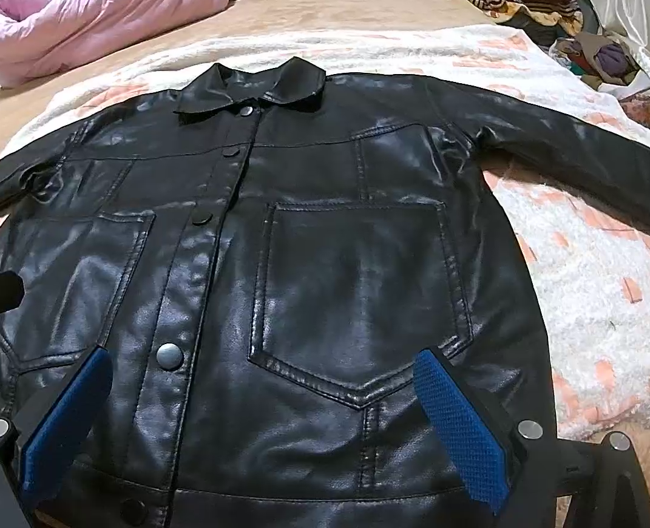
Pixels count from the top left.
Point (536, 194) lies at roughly 28 centimeters from the camera.
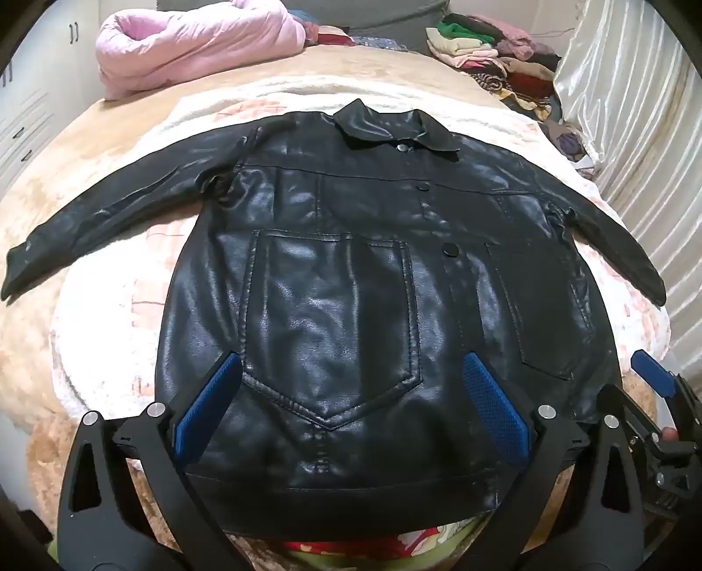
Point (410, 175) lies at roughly 32 centimeters from the camera.
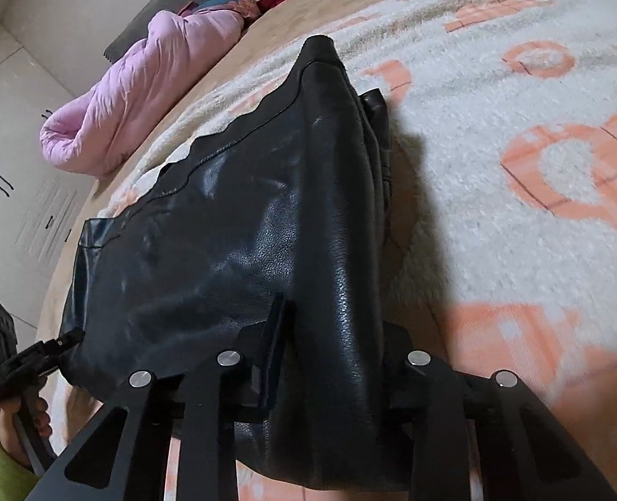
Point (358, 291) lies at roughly 9 centimeters from the camera.
